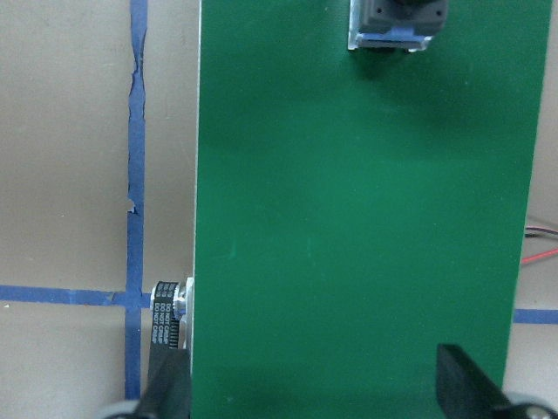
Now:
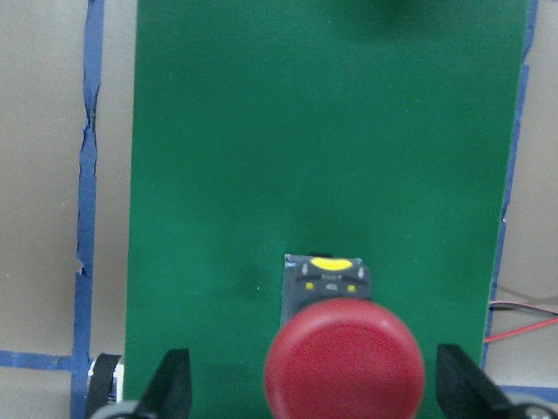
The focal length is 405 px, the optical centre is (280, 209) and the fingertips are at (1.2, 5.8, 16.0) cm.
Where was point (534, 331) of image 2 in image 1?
out of view
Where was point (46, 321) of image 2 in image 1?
[100, 259]
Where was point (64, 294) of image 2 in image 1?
[116, 232]
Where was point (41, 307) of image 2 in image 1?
[95, 246]
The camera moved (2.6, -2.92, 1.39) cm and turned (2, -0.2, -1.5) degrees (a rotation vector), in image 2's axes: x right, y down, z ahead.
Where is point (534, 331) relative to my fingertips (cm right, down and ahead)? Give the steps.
In image 1: out of view, so can't triangulate
Depth by eye ≈ 24.2 cm
Right of the camera = (x - centre x) × depth / focal length = (534 - 280) × 24.2 / 405 = 15.2 cm
Down from the camera = (y - centre y) × depth / focal length = (331 - 209) × 24.2 / 405 = 7.3 cm
Offset = (right, down, depth) - fingertips = (15.2, 7.3, 24.2) - (1.2, 5.8, 16.0) = (14.0, 1.5, 8.2) cm
Between the fingers? no
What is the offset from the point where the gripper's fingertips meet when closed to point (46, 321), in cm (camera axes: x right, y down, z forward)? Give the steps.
In image 1: (100, 259)
Lens distortion: small
Without the rotation = (100, 259) rotated by (-2, 0.2, 1.5) degrees = (99, 269)
Shift in x = 99 - 46 = 53 px
Pixels from centre = 99 - 280 = -181 px
Depth = (focal length × move right - pixels from centre × move ahead) / shift = (405 × 2.6 - (-181) × 1.39) / 53 = (1053 - (-251.59)) / 53 = 1304.59 / 53 = 24.6 cm
Right of the camera = (x - centre x) × depth / focal length = (46 - 280) × 24.6 / 405 = -14.2 cm
Down from the camera = (y - centre y) × depth / focal length = (321 - 209) × 24.6 / 405 = 6.8 cm
Offset = (right, down, depth) - fingertips = (-14.2, 6.8, 24.6) - (1.2, 5.8, 16.0) = (-15.4, 1.0, 8.6) cm
Between the fingers? no
